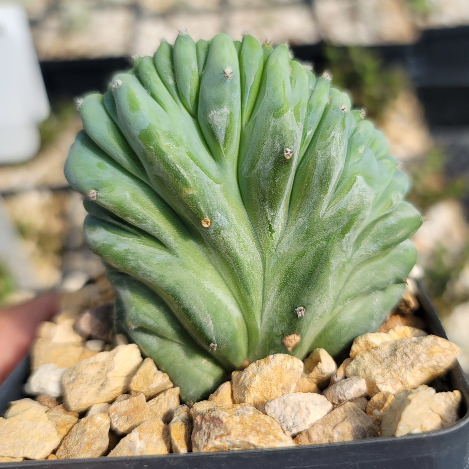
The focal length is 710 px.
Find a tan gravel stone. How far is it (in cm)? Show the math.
Position in the image: (403, 363)
Edges: (347, 375), (458, 350)
Size in the image = √((458 − 347)² + (375 − 350)²) = 114 px
Physical size ≈ 2.1 cm
Distance = focal length × physical size ÷ size in the image = 710 × 2.1 ÷ 114 = 13.1 cm
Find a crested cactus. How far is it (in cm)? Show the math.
Position in the image: (240, 208)
Edges: (119, 76), (352, 337)
Size in the image = √((352 − 119)² + (337 − 76)²) = 350 px
Physical size ≈ 6.7 cm
Distance = focal length × physical size ÷ size in the image = 710 × 6.7 ÷ 350 = 13.6 cm
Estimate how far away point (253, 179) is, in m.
0.131
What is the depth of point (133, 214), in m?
0.133
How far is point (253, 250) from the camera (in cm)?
13.6
